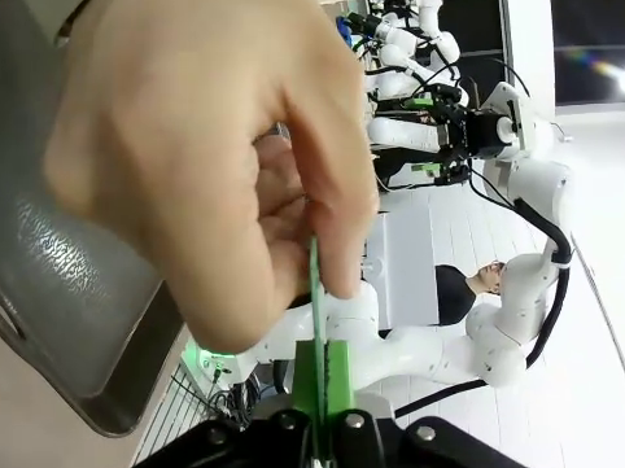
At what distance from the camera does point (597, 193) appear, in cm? Approximately 371.4cm.
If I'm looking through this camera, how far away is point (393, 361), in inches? Approximately 36.1in.
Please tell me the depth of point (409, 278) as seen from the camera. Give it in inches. Approximately 87.7in.
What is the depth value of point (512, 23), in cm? Approximately 454.0cm.
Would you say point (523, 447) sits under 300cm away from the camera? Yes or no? Yes.
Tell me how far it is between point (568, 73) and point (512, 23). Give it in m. Approximately 0.893m.
